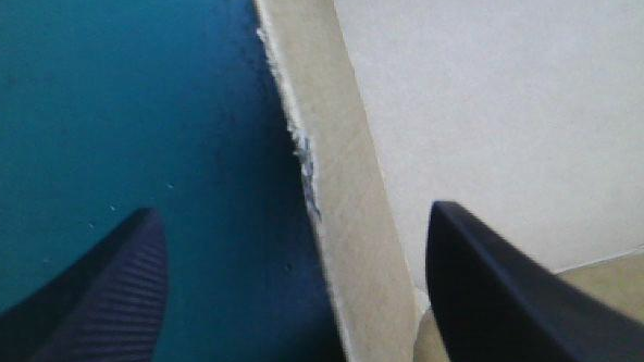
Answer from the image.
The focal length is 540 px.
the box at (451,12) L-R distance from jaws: right: 3.0 inches
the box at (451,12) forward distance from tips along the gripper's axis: 6.1 inches
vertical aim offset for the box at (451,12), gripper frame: up: 0.8 inches
